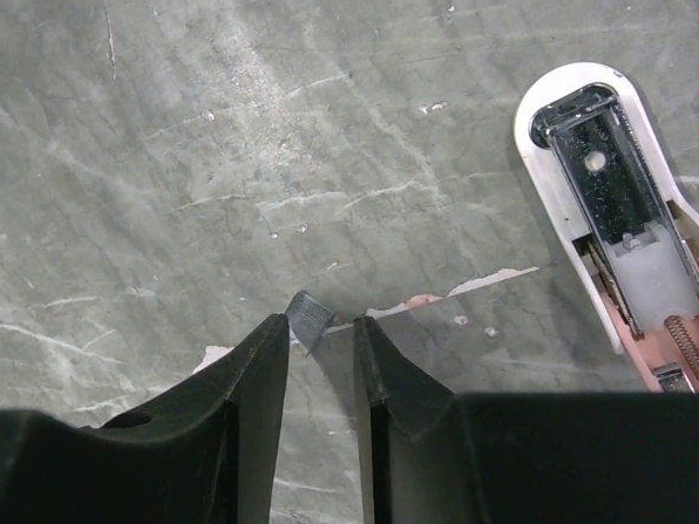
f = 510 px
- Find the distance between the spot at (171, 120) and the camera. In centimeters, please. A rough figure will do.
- 15 cm
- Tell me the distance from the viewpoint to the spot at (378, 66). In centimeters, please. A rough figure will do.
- 13 cm
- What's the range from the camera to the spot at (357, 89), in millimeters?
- 134 mm
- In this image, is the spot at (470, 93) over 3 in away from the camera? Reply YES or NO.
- YES
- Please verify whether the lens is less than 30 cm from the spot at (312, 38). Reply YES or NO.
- YES
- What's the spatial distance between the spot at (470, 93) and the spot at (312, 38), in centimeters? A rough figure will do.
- 4 cm
